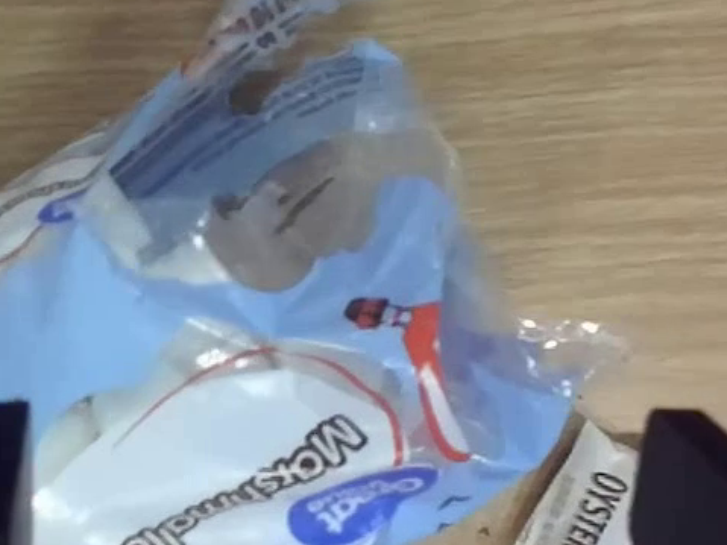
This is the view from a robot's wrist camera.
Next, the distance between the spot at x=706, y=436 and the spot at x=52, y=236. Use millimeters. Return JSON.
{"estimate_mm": 139}
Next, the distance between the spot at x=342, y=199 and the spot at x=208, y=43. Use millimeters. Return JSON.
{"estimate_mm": 46}
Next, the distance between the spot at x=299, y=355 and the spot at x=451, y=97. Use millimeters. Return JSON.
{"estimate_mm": 117}
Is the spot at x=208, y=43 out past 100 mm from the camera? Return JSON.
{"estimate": true}
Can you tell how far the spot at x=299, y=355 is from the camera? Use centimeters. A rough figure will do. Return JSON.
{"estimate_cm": 24}
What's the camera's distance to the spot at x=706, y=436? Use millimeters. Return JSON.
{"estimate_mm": 157}
